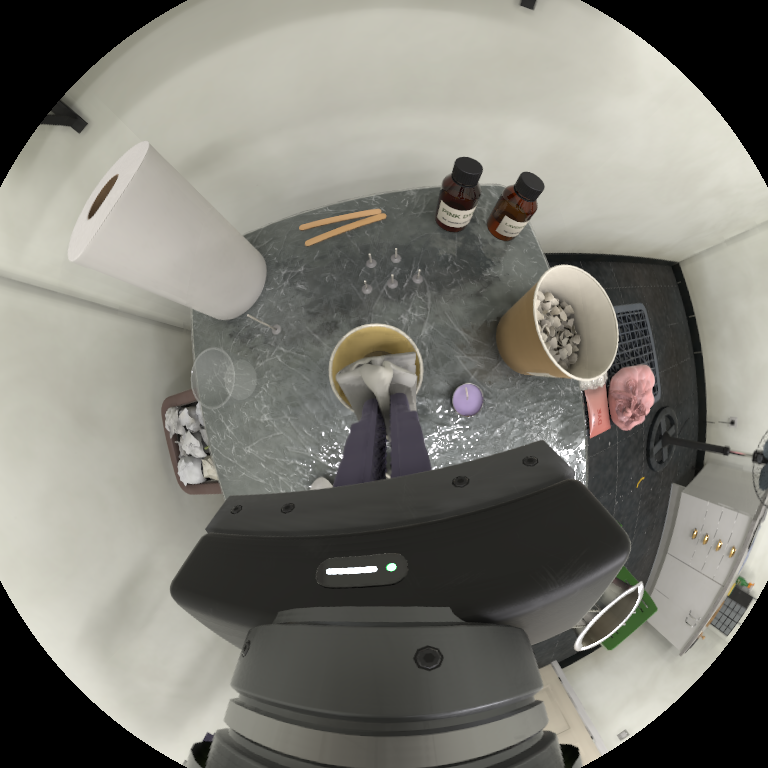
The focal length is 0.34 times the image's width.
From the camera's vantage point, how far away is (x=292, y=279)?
11.74 inches

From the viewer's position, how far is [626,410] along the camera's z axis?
60.0cm

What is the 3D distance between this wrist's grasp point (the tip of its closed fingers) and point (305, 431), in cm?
15.0

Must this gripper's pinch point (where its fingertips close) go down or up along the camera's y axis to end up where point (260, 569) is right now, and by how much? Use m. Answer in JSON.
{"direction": "down", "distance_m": 0.024}

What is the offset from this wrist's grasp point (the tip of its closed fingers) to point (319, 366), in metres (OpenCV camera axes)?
(-0.078, -0.040, 0.111)

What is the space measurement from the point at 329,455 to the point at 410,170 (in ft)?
1.981

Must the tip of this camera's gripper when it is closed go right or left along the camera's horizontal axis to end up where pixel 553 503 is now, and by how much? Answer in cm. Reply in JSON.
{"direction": "right", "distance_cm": 3.4}

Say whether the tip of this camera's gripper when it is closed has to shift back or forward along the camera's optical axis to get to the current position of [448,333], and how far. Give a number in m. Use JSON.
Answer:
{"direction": "forward", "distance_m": 0.106}

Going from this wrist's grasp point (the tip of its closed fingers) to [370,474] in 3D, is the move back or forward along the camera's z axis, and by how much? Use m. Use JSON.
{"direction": "back", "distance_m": 0.089}

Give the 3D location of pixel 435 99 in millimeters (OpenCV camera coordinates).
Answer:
(90, -497, 249)

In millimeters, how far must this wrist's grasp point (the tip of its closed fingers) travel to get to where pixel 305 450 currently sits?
158

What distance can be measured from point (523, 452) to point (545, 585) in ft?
0.140

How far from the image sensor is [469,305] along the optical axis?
29.0 centimetres

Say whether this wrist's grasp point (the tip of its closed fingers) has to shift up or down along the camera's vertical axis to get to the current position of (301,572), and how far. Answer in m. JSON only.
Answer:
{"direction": "down", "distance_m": 0.021}

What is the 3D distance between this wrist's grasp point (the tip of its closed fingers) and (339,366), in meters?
0.077

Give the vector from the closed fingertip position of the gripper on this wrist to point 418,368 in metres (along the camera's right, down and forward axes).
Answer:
(0.027, -0.033, 0.038)

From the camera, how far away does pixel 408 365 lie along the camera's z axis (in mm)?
182

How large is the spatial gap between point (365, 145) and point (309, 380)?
1.539ft

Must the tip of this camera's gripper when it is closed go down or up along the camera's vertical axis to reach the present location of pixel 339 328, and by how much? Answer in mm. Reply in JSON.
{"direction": "up", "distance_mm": 84}

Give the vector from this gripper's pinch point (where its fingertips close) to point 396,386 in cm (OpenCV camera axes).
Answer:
(0.6, -1.8, -0.3)
